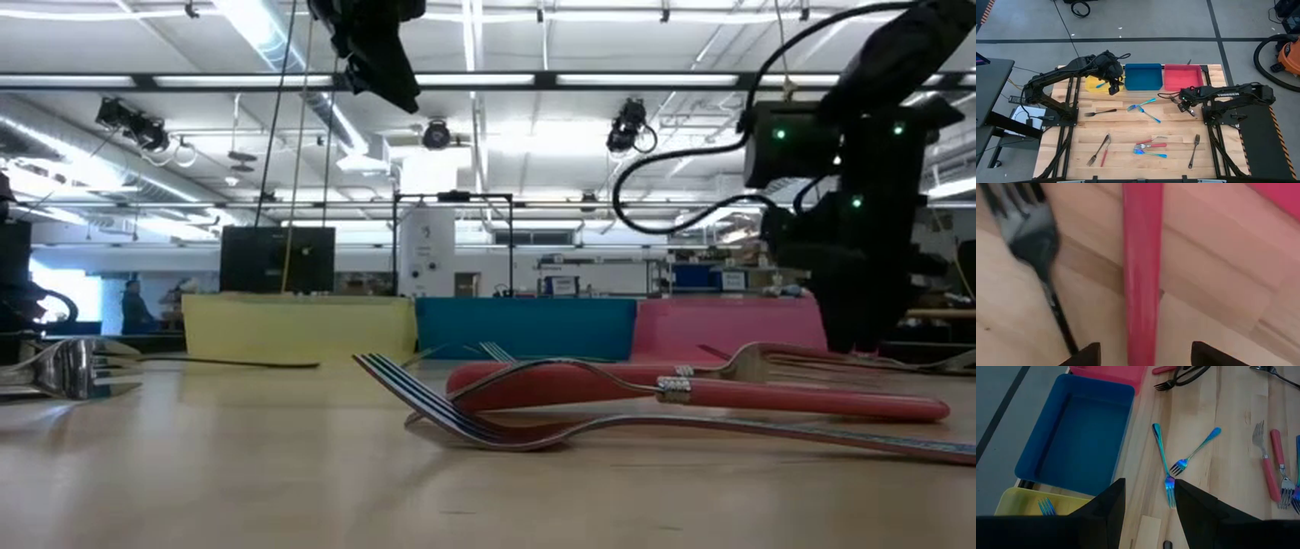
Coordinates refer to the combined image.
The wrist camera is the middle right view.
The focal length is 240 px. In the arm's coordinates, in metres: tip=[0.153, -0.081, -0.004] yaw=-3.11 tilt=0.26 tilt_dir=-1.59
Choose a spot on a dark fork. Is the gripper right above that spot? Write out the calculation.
Dark fork: pixel (1035, 236)
Going straight down, the gripper lands at: (1150, 349)
Error right in the image ~ -0.053 m
Error up in the image ~ 0.052 m
Image right, in the arm's axes = (cos(yaw), sin(yaw)) = (cos(-3.11), sin(-3.11)) = (-1.000, -0.032)
Image up, in the arm's axes = (-sin(yaw), cos(yaw)) = (0.032, -1.000)
Move = error right * image right + error up * image up = -0.053 * (-1.000, -0.032) + 0.052 * (0.032, -1.000) = (0.055, -0.050) m
Goal = tip + move = (0.153, -0.081) + (0.055, -0.050) = (0.208, -0.131) m
Length of the move = sqrt(0.055**2 + (-0.050)**2) = 0.074 m
Lined up (within 0.02 m)? 0.074 >= 0.02, so no
